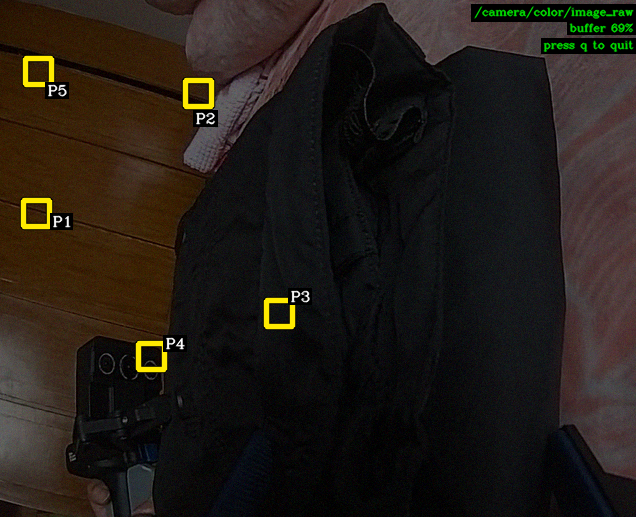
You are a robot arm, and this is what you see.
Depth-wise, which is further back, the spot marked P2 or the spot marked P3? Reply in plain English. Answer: The spot marked P2 is further away.
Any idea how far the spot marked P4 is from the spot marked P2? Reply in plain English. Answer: About 2.188 meters apart.
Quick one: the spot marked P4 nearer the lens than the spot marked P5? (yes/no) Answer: Yes
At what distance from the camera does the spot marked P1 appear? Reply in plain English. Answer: I'd say 1.816 meters.
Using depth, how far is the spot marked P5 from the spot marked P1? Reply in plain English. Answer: Looks like 0.789 meters.
